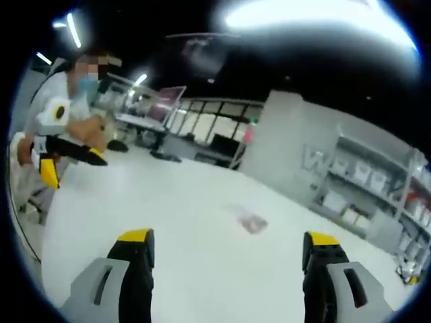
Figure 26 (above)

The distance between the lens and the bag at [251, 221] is 14 inches.
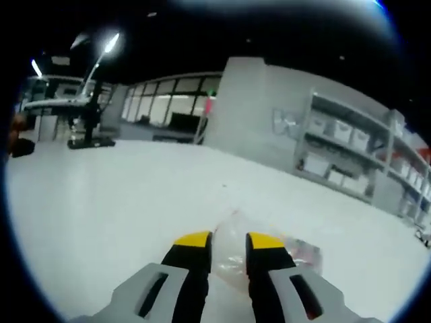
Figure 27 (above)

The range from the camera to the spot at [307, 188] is 22 inches.
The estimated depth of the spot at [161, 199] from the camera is 7 inches.
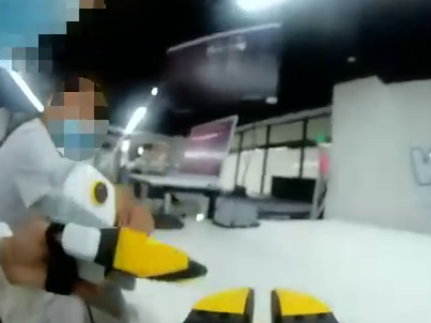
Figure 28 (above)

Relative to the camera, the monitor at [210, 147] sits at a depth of 34 inches.
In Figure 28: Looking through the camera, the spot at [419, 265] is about 12 inches away.
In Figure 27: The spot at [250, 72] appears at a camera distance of 91 inches.
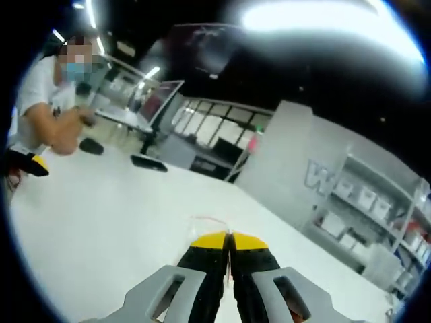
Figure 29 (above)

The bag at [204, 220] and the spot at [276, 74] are 116 inches apart.
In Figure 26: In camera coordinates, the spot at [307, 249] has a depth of 3 inches.
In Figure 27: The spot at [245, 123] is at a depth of 97 inches.
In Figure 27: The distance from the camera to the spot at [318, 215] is 11 inches.
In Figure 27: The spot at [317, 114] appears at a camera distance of 76 inches.
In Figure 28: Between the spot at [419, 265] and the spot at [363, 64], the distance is 115 inches.
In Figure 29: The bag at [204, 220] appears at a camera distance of 16 inches.
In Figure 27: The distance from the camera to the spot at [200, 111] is 140 inches.
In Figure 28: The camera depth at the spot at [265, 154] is 195 inches.
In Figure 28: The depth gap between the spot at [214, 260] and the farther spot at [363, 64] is 77 inches.
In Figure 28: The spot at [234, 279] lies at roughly 11 inches from the camera.
